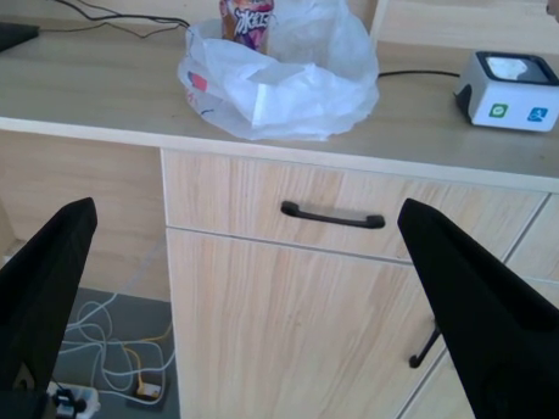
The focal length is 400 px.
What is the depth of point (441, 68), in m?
0.62
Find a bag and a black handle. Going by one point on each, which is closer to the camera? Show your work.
Bag: at (296, 93), depth ≈ 36.5 cm
Black handle: at (374, 223), depth ≈ 45.0 cm
Comparison: 36.5 < 45.0
Closer to the camera: bag
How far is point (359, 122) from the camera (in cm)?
47.1
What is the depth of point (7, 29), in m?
0.70
